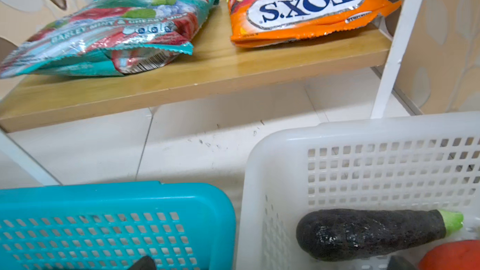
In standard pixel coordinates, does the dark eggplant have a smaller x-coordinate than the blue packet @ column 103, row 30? No
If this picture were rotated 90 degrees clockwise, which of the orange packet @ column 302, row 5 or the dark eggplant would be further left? The dark eggplant
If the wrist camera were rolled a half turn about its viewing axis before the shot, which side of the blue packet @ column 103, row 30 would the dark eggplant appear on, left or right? Left
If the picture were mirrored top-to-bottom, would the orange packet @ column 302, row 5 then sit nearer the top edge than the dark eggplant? No
